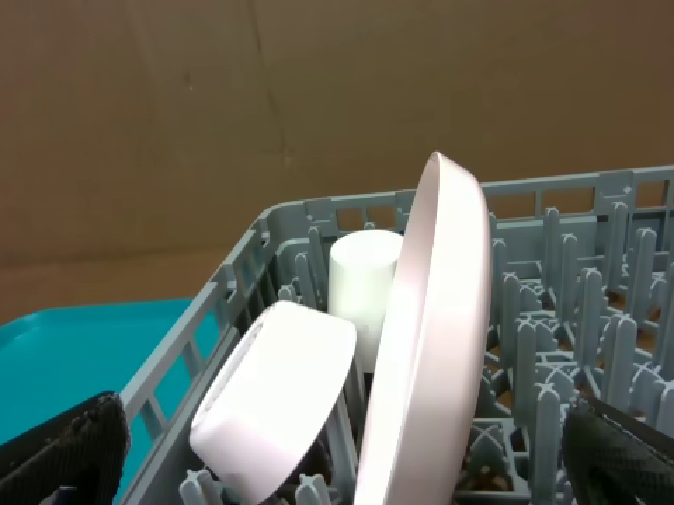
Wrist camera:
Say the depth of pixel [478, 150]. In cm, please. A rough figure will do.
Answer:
Looks like 55 cm.
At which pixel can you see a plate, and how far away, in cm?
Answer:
[438, 323], 12 cm
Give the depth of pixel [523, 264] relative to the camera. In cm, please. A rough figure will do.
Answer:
That's 45 cm.
